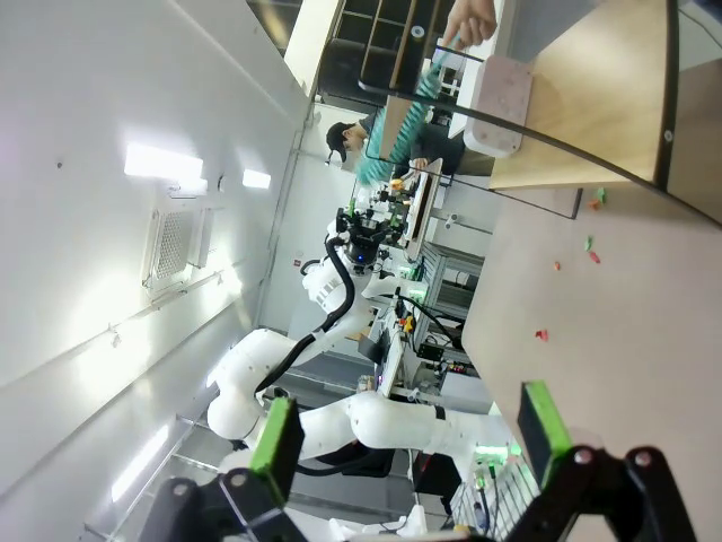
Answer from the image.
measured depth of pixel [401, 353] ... 230 centimetres
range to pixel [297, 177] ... 555 centimetres
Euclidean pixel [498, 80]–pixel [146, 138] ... 233 centimetres
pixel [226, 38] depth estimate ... 271 centimetres
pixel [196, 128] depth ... 279 centimetres
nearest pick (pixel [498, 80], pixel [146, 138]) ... Pixel [498, 80]
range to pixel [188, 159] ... 277 centimetres
